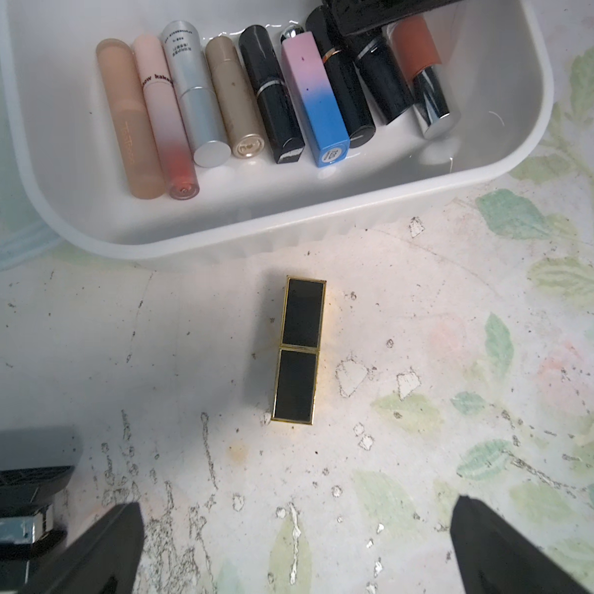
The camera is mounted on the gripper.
Operator: Should a helper move the white storage box seen at (262, 205) left or right, as seen here, to put it in line with the gripper?
Robot: right
Operator: Along the horizontal axis, does the gripper sit right of the lipstick seen at (179, 35)? True or false?
Robot: true
Operator: gripper needs to back off from the white storage box seen at (262, 205) — up or down in the frame?
Robot: down
Operator: The lipstick seen at (179, 35) doesn't move. Which direction in the frame, up or down, does the white storage box seen at (262, 205) have to travel to reach it?
Robot: up
